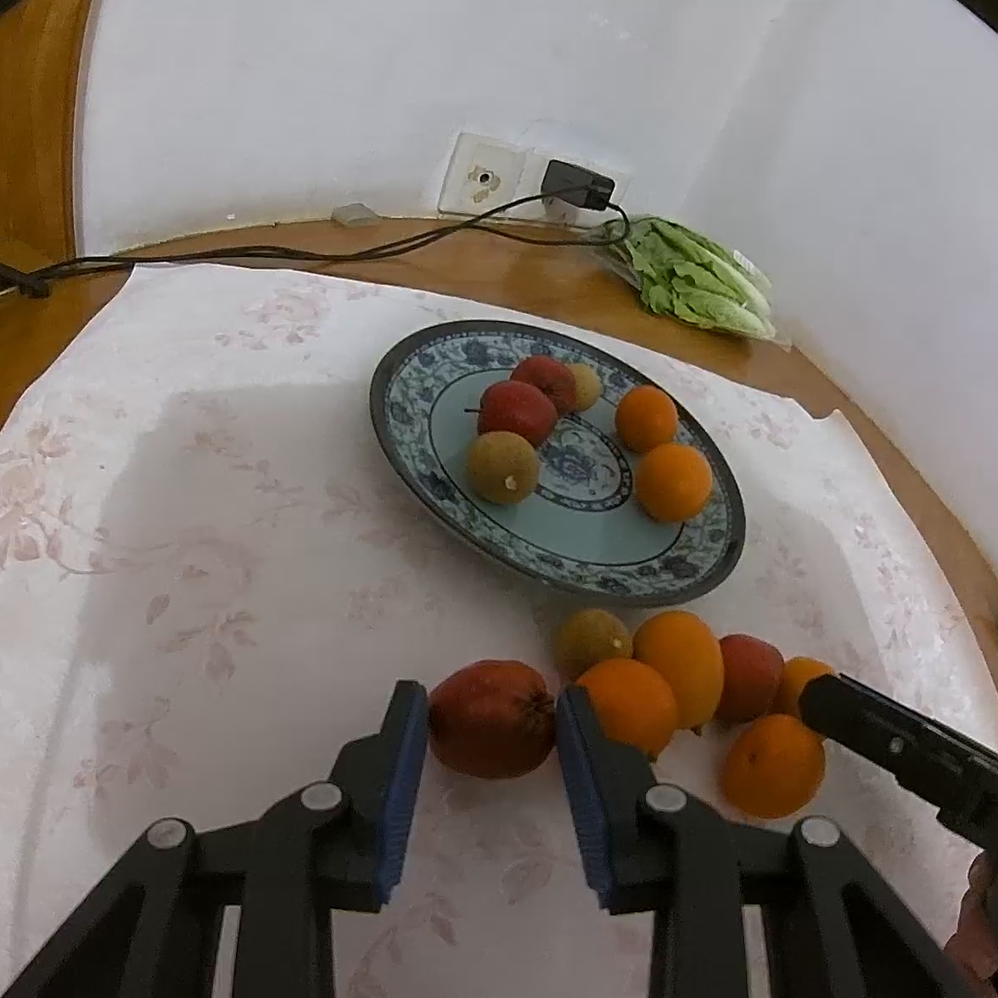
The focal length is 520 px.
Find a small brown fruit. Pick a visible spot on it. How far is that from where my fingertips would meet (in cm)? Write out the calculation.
Where the fingertips would meet: at (487, 703), depth ≈ 13.1 cm
Small brown fruit: at (591, 641), depth ≈ 15.1 cm
Ahead = object depth − fingertip depth = 15.1 − 13.1 = 2.0 cm
Right of the fingertips ≈ 3.1 cm
Down from the fingertips ≈ -1.3 cm
Straight-line distance = √(ahead² + right² + down²) = √(2.0² + 3.1² + (-1.3)²) = 3.9 cm
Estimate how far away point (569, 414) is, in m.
0.246
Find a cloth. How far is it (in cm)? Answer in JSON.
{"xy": [170, 580], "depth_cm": 13.8}
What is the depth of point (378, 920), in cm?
10.4
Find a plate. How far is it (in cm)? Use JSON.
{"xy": [713, 572], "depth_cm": 19.3}
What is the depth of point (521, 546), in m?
0.182
